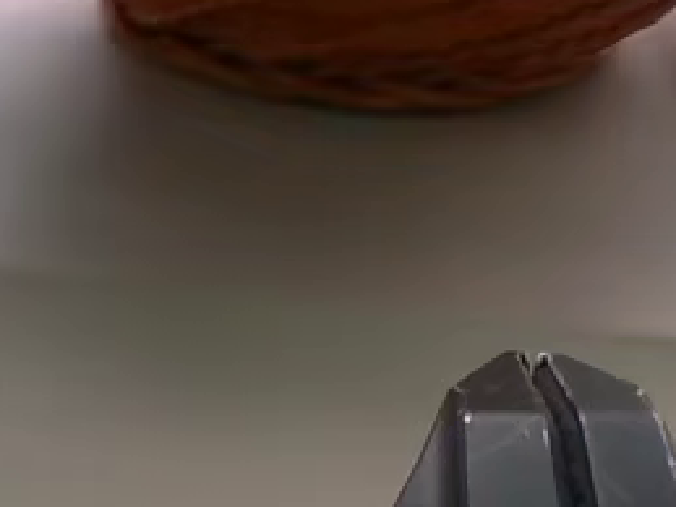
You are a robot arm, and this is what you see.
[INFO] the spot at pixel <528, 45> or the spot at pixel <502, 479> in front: The spot at pixel <502, 479>
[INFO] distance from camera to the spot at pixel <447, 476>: 2.8 inches
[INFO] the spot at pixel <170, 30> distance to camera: 12.2 inches
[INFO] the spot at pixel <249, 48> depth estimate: 11.4 inches
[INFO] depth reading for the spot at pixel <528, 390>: 3.1 inches
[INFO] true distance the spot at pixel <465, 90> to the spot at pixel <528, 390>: 9.1 inches
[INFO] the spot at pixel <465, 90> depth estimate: 11.9 inches
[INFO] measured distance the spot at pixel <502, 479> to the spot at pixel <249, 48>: 9.2 inches
